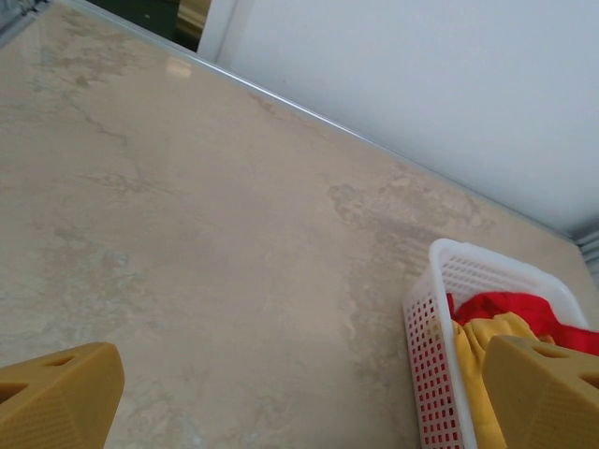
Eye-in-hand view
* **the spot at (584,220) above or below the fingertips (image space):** Above
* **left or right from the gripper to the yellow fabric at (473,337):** Right
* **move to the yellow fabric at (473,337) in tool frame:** Right by 0.178 m, then down by 0.194 m, then forward by 0.211 m
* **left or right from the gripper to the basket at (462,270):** Right
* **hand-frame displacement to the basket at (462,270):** Right by 0.215 m, then down by 0.194 m, then forward by 0.331 m
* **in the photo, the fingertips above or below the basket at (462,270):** Below
